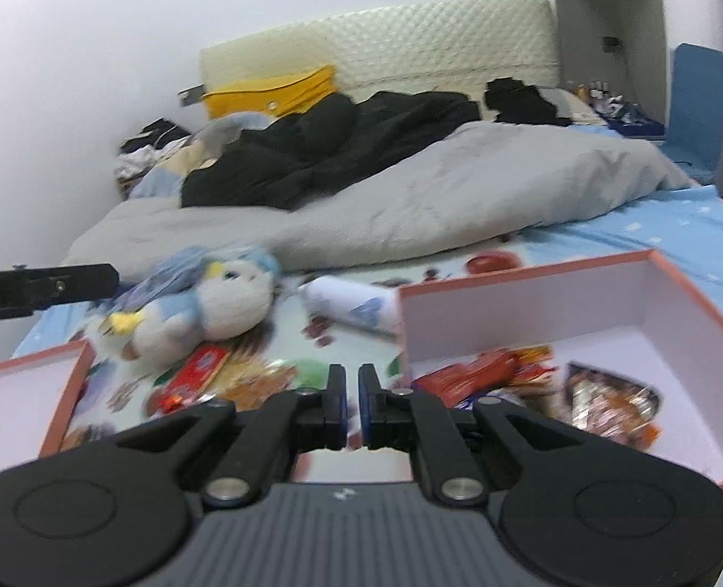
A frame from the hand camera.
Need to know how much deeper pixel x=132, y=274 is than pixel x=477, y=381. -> 31.0 cm
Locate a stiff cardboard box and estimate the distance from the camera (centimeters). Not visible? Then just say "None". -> x=555, y=290, 42.6 cm
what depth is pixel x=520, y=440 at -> 7.1 cm
